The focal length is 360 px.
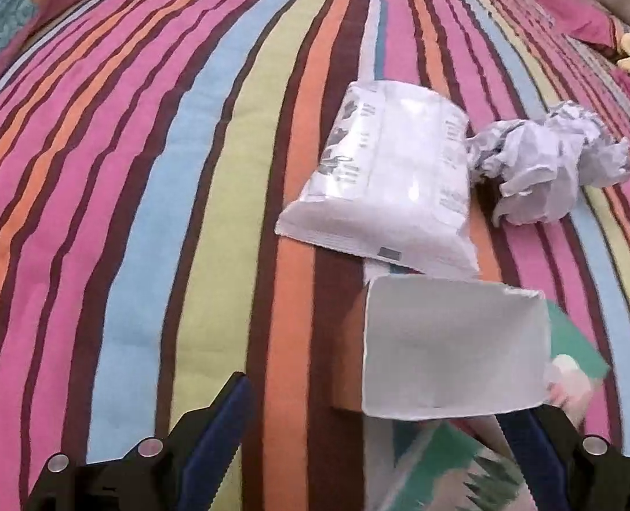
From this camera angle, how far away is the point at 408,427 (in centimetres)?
12.9

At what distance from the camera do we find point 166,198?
6.77 inches

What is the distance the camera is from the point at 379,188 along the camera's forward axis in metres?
0.149

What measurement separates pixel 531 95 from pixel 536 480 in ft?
1.172

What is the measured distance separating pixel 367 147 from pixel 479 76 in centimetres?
21.9

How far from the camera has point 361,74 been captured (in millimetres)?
246

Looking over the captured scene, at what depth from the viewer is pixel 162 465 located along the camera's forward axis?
6.7 centimetres

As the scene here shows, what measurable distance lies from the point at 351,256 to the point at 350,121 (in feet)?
0.209

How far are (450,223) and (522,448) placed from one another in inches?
3.99

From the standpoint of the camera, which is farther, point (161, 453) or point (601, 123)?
point (601, 123)

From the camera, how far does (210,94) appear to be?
21.6 centimetres

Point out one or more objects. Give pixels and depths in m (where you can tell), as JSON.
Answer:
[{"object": "striped bedspread", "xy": [139, 257], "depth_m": 0.155}, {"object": "green-and-pink tissue pack", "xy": [452, 506], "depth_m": 0.095}, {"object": "upright white box", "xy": [452, 349]}, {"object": "flat white plastic packet", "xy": [388, 177], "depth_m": 0.150}]

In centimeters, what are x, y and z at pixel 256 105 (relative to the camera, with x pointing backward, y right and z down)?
(-21.3, -4.0, -9.6)

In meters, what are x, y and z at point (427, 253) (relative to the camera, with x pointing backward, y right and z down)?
(-0.152, 0.049, -0.001)

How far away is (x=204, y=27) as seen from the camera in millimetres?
266

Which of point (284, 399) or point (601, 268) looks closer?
point (284, 399)

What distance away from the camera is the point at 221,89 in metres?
0.219

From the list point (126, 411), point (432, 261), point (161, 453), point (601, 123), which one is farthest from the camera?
point (601, 123)
